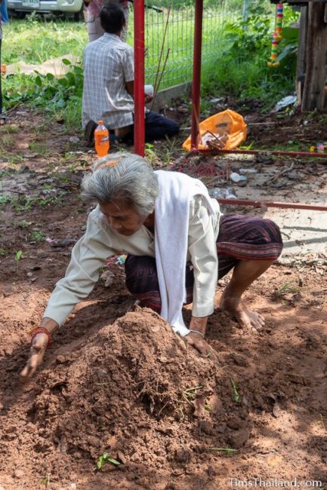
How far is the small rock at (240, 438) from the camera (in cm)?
239.1
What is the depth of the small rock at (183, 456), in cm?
231.2
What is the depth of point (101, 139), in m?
5.953
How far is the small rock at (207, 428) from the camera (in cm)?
242.6
